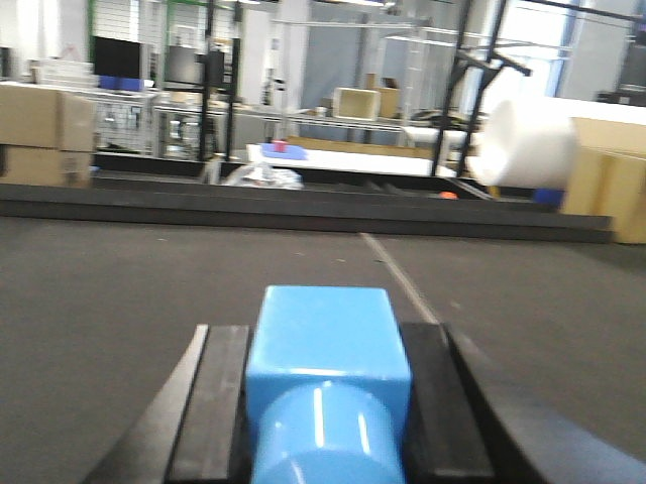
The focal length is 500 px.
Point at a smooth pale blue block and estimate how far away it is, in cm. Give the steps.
Location: (319, 335)
Endpoints: (247, 364), (408, 365)
Span in the image = √((408 - 247)² + (365 - 364)²) = 161 px
Physical span ≈ 2.9 cm
Depth = focal length · physical span / span in the image = 500 · 2.9 / 161 = 9.0 cm
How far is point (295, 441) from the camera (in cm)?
7.7
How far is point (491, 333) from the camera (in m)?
0.823
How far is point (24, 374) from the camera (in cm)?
60.6
